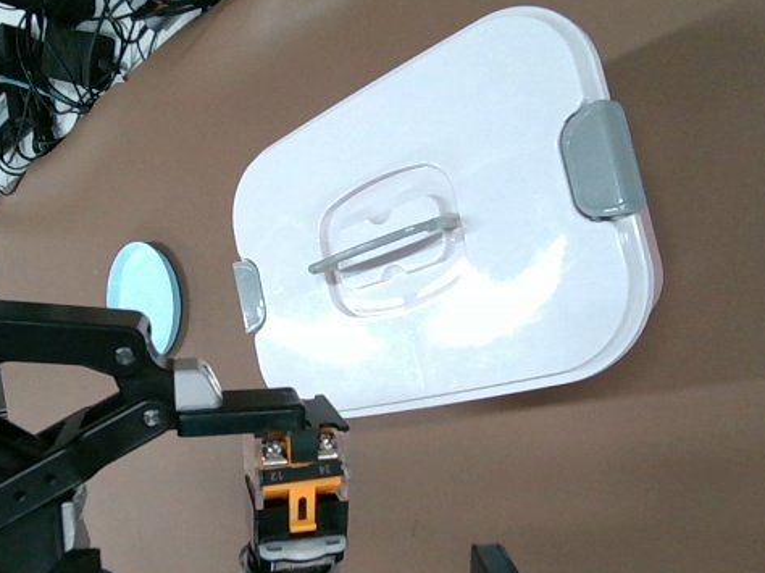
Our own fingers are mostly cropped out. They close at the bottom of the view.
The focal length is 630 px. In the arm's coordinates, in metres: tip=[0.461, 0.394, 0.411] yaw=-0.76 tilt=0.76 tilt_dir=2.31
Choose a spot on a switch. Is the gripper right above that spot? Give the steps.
Switch: at (297, 504)
Where the gripper would land: (689, 379)
Error right in the picture ≈ -0.016 m
Error up in the picture ≈ 0.005 m, ignoring height (the point only appears below the landing spot because of the viewpoint)
Picture right, in the arm's axes = (cos(yaw), sin(yaw)) = (cos(-0.76), sin(-0.76)) = (0.725, -0.689)
Picture up, in the arm's axes = (-sin(yaw), cos(yaw)) = (0.689, 0.725)
Move = error right × picture right + error up × picture up = -0.016 × (0.725, -0.689) + 0.005 × (0.689, 0.725) = (-0.008, 0.015) m
Target = tip + move = (0.461, 0.394) + (-0.008, 0.015) = (0.453, 0.409) m
Length of the move = √((-0.008)² + 0.015²) = 0.017 m
Lined up (within 0.02 m)? 0.017 < 0.02, so yes
